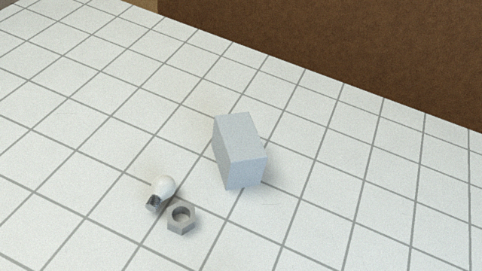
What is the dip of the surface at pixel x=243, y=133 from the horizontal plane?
0 degrees
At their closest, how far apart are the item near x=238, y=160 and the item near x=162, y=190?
49 millimeters
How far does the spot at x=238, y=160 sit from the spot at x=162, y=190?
77 millimeters
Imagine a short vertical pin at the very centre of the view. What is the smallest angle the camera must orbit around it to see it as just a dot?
42 degrees
